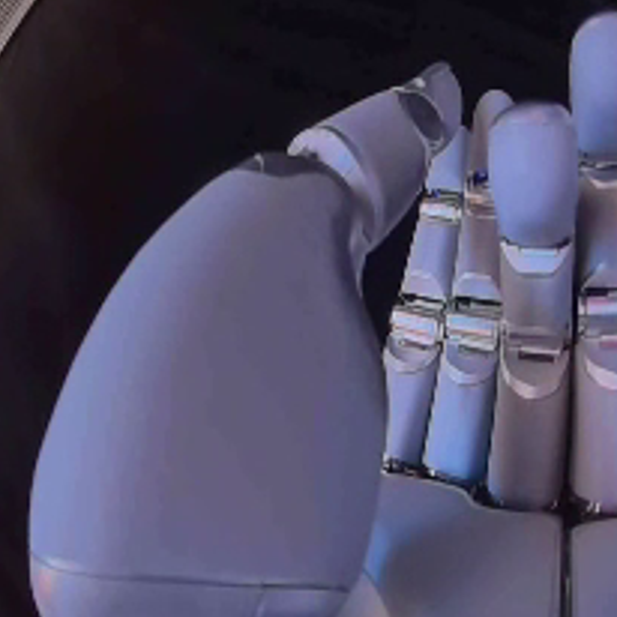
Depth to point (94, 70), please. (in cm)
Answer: about 83 cm
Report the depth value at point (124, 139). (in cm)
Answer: about 77 cm
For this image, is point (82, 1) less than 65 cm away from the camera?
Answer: no
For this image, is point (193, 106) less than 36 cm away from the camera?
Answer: no
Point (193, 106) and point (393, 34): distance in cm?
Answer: about 42 cm
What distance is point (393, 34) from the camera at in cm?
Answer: about 71 cm
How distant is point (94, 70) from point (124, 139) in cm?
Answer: about 22 cm
